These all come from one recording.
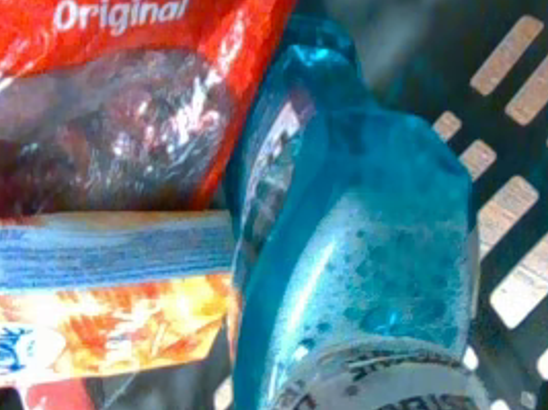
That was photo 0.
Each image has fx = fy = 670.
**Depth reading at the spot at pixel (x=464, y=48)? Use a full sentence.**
The spot at pixel (x=464, y=48) sits 0.213 metres from the camera.

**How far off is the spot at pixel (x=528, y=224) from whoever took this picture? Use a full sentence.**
Along the camera's viewing axis, the spot at pixel (x=528, y=224) is 0.169 metres out.

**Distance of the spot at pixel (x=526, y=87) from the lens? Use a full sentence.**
The picture puts the spot at pixel (x=526, y=87) at a depth of 0.188 metres.

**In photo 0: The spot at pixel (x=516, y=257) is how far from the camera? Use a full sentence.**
The depth at the spot at pixel (x=516, y=257) is 0.168 metres.

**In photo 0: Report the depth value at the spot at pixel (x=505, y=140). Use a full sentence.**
In camera coordinates, the spot at pixel (x=505, y=140) has a depth of 0.187 metres.

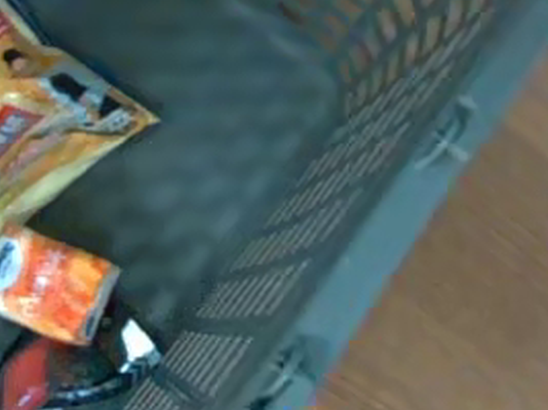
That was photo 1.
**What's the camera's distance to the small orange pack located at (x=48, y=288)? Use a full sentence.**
The estimated depth of the small orange pack located at (x=48, y=288) from the camera is 0.377 metres.

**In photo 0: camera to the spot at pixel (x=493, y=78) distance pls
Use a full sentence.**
The estimated depth of the spot at pixel (x=493, y=78) from the camera is 0.201 metres.

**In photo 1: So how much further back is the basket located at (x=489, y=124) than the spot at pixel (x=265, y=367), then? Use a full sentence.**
The depth of the basket located at (x=489, y=124) exceeds that of the spot at pixel (x=265, y=367) by 0.032 metres.

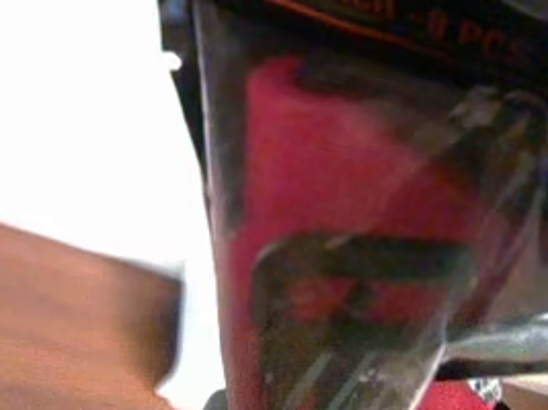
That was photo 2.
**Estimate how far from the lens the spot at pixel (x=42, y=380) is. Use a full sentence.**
The distance from the camera to the spot at pixel (x=42, y=380) is 0.586 metres.

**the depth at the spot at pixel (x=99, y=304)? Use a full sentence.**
Measured from the camera, the spot at pixel (x=99, y=304) is 0.660 metres away.

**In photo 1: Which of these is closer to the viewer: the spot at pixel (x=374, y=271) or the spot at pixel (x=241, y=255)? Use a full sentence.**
Comparing how far the spot at pixel (x=374, y=271) and the spot at pixel (x=241, y=255) are from the camera, the nearer is the spot at pixel (x=374, y=271).

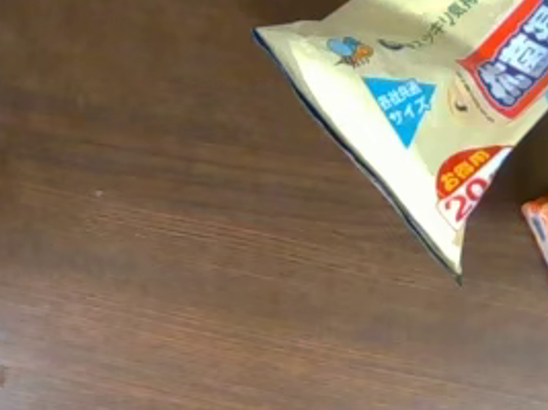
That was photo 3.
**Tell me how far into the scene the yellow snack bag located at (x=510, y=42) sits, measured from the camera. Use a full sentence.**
The estimated depth of the yellow snack bag located at (x=510, y=42) from the camera is 0.282 metres.

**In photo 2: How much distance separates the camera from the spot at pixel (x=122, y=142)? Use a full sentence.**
From where the picture was taken, the spot at pixel (x=122, y=142) is about 0.573 metres away.

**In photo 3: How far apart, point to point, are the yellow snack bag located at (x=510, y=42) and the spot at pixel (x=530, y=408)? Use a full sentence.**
Measured in 3D, the distance from the yellow snack bag located at (x=510, y=42) to the spot at pixel (x=530, y=408) is 0.184 metres.

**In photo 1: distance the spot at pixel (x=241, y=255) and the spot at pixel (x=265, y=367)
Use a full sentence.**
The actual distance between the spot at pixel (x=241, y=255) and the spot at pixel (x=265, y=367) is close to 0.248 metres.

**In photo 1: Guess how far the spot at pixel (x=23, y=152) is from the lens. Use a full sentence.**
The estimated depth of the spot at pixel (x=23, y=152) from the camera is 0.405 metres.

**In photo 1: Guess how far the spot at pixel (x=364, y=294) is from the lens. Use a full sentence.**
The camera sees the spot at pixel (x=364, y=294) at a depth of 0.219 metres.

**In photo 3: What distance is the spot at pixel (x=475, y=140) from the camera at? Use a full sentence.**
The spot at pixel (x=475, y=140) has a depth from the camera of 0.264 metres.

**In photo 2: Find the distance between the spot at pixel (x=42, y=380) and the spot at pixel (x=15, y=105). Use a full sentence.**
The spot at pixel (x=42, y=380) and the spot at pixel (x=15, y=105) sit about 0.239 metres from each other.

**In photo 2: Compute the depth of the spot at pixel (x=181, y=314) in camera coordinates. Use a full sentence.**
Looking through the camera, the spot at pixel (x=181, y=314) is about 0.721 metres away.

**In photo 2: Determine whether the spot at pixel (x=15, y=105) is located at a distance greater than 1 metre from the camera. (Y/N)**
N.

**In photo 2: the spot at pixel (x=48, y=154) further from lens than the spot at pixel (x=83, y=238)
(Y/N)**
N.

